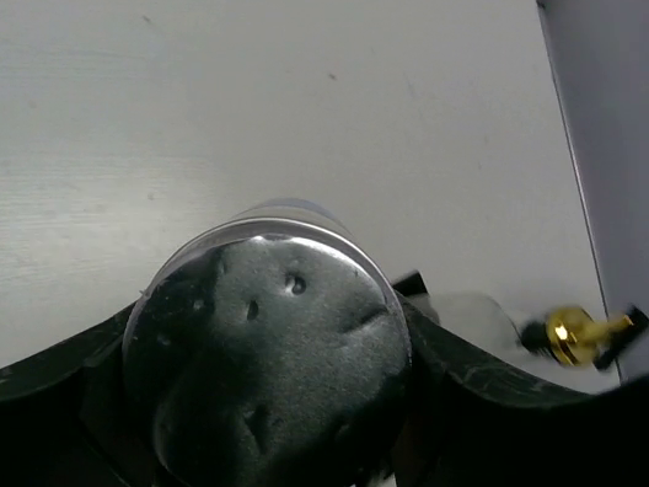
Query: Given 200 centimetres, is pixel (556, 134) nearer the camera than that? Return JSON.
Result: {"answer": true}
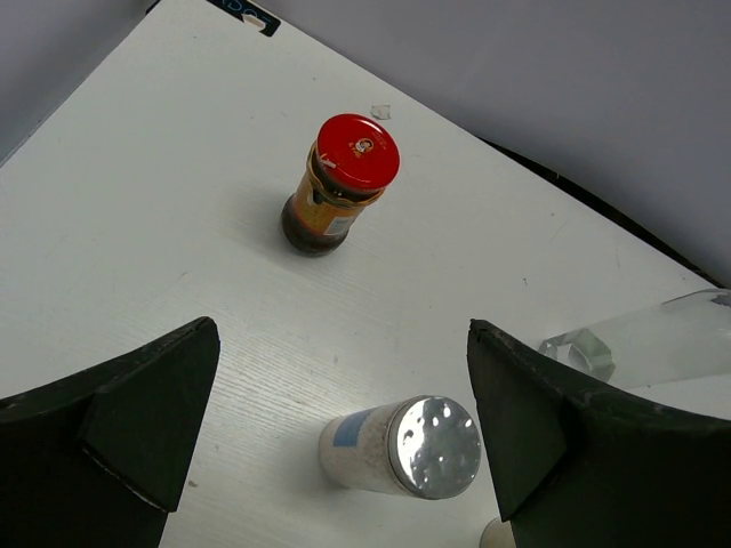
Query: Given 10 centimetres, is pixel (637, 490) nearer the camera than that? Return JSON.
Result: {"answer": true}
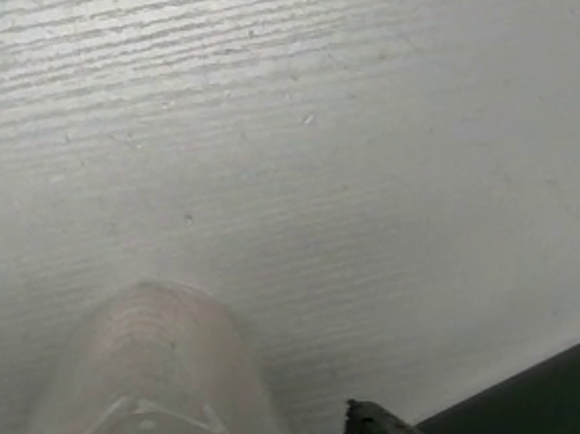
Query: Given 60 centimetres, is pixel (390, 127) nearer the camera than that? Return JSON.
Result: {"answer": true}
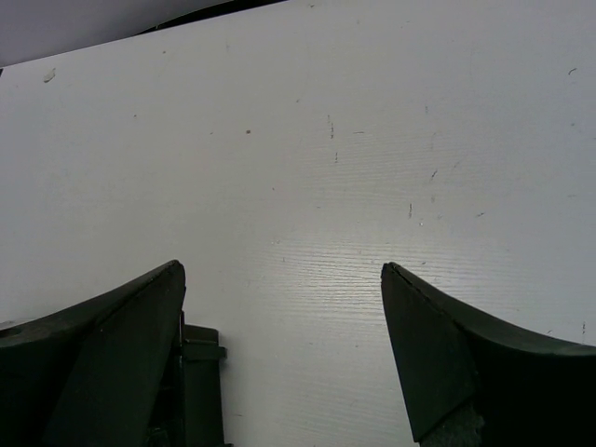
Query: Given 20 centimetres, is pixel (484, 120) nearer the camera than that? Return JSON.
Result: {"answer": false}
